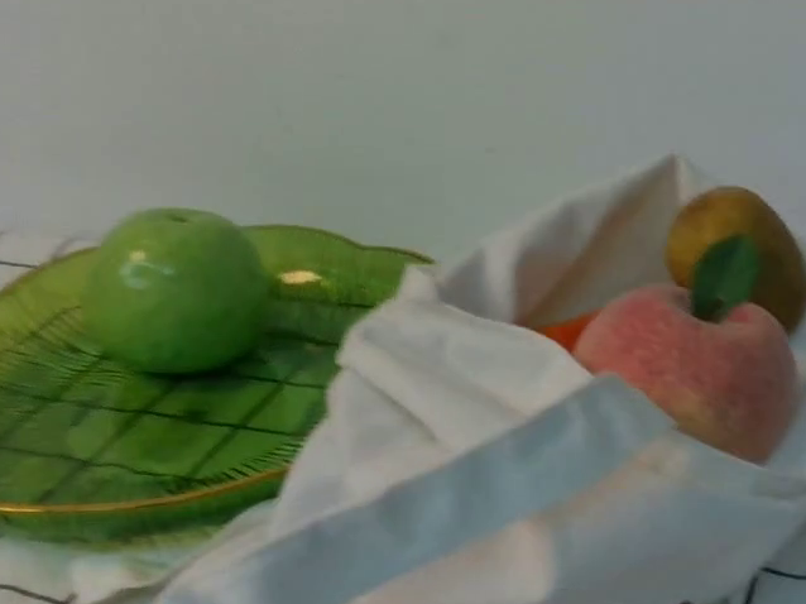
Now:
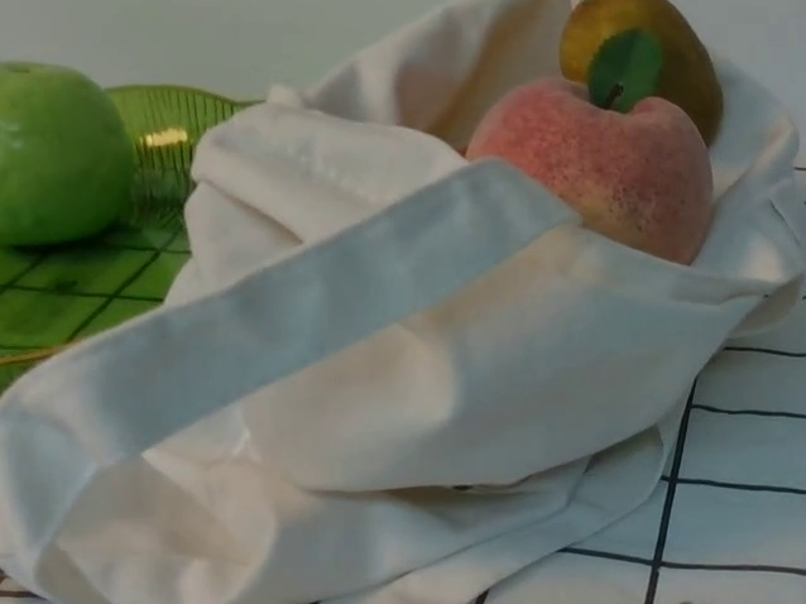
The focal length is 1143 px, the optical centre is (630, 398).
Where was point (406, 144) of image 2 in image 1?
[526, 344]
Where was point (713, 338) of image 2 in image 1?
[785, 528]
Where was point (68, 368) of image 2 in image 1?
[236, 569]
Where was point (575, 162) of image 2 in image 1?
[670, 368]
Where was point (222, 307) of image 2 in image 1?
[368, 514]
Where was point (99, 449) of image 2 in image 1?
out of view
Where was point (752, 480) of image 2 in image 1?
out of view
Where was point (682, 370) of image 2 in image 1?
[756, 555]
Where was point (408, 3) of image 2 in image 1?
[517, 161]
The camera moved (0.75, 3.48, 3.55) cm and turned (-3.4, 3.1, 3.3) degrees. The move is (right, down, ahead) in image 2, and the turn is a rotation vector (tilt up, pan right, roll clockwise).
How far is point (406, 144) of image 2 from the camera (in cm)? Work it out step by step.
Match in image 1: (526, 344)
Lens distortion: small
Without the rotation = (526, 344) rotated by (3.4, -3.1, -3.3) degrees = (458, 283)
Parallax in y = 283 − 144 = 139 px
Pixels from centre = 283 − 398 = -115 px
Depth = (focal length × move down − pixels from centre × move ahead) ÷ parallax = (1143 × 3.48 − (-115) × 3.55) ÷ 139 = (3977.64 − (-408.25)) ÷ 139 = 4385.89 ÷ 139 = 31.6 cm
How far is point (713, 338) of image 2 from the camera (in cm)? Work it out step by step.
Match in image 1: (785, 528)
Lens distortion: small
Without the rotation = (785, 528) rotated by (3.4, -3.1, -3.3) degrees = (727, 452)
Parallax in y = 452 − 338 = 114 px
Pixels from centre = 452 − 398 = 54 px
Depth = (focal length × move down − pixels from centre × move ahead) ÷ parallax = (1143 × 3.48 − 54 × 3.55) ÷ 114 = (3977.64 − 191.7) ÷ 114 = 3785.94 ÷ 114 = 33.2 cm
